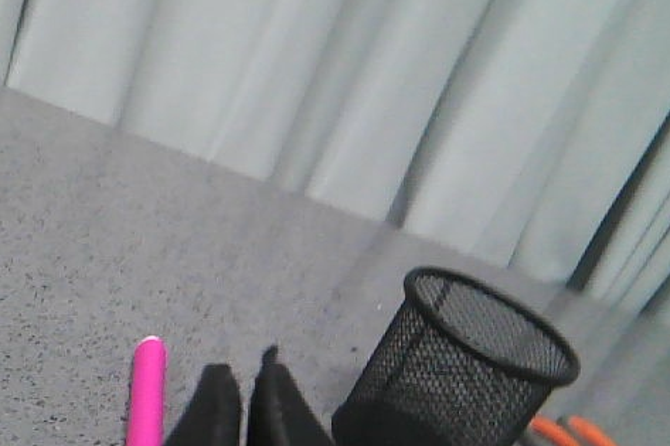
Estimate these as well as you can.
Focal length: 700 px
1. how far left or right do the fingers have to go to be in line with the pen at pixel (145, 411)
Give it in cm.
4.3 cm to the left
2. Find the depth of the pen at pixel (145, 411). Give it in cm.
31.0 cm
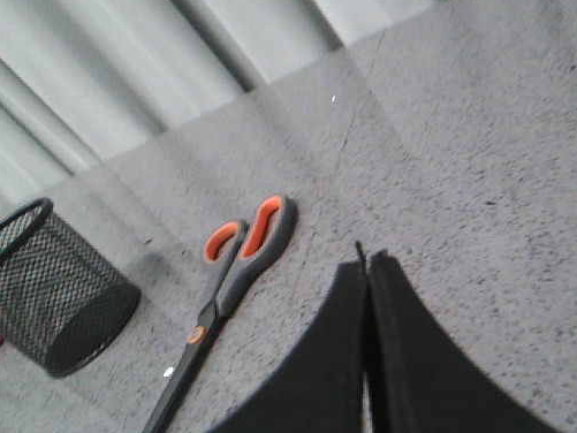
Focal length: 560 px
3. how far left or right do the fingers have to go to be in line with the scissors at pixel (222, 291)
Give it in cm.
8.9 cm to the left
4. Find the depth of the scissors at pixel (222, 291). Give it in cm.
35.1 cm
